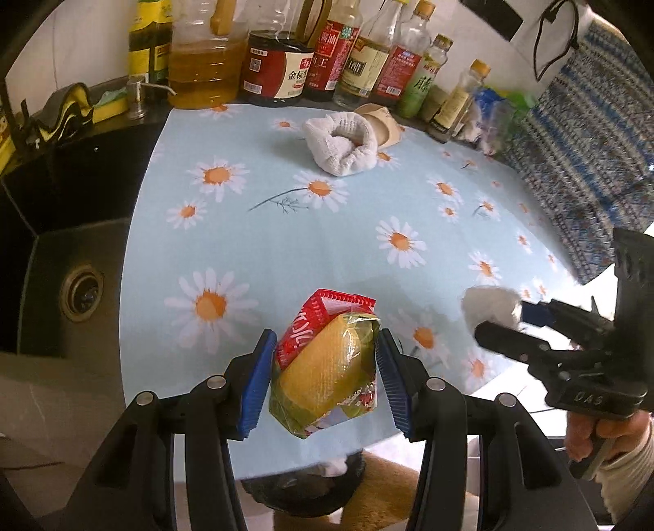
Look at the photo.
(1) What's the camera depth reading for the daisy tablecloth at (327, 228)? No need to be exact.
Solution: 9 inches
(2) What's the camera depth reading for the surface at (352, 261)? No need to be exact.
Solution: 9 inches
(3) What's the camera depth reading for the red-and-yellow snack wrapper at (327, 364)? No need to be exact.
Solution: 4 inches
